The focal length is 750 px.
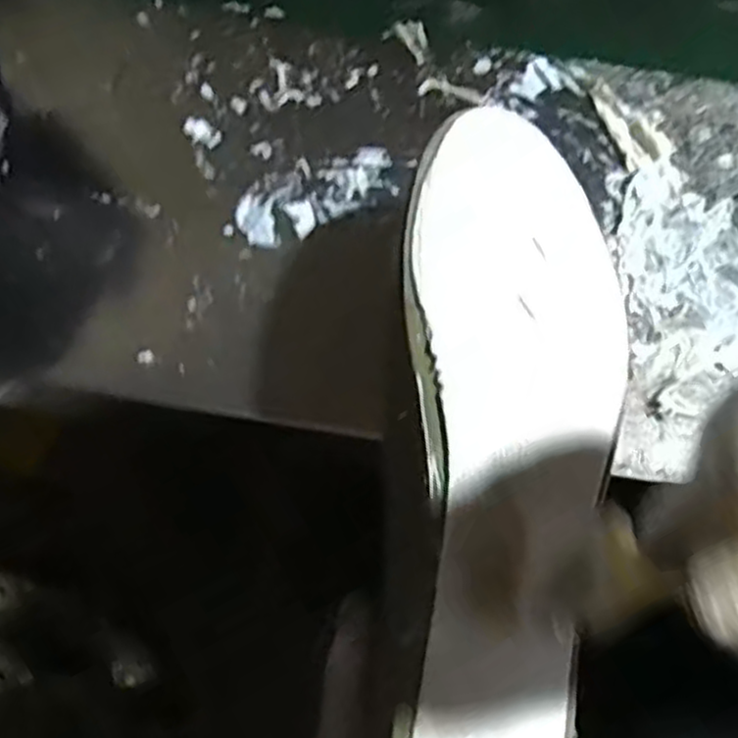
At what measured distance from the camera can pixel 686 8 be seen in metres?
0.433

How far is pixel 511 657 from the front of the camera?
247 millimetres

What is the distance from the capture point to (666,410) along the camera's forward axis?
1.076 feet

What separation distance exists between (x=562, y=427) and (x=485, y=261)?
2.65 inches

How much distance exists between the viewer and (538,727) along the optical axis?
24.4cm

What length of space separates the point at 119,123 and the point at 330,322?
160 mm

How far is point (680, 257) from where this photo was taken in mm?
358

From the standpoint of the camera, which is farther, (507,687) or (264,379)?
(264,379)

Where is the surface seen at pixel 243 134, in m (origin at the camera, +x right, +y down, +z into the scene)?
(-0.058, -0.114, 0.421)

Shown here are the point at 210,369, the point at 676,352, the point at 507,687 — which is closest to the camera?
the point at 507,687

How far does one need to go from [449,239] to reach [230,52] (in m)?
0.216

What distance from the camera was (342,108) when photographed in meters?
0.420

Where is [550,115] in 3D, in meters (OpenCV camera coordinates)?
(0.097, -0.128, 0.400)

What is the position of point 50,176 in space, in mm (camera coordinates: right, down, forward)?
(-155, -92, 439)

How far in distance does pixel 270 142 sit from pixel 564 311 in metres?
0.202

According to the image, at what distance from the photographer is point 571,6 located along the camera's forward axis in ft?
1.456

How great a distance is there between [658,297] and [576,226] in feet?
0.256

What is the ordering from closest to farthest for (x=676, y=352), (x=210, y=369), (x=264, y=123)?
(x=676, y=352), (x=210, y=369), (x=264, y=123)

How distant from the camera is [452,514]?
0.848ft

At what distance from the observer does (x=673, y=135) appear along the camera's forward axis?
1.254 ft

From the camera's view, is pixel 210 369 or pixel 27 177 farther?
pixel 27 177

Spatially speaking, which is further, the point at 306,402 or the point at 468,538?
the point at 306,402

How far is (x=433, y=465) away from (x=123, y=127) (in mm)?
271
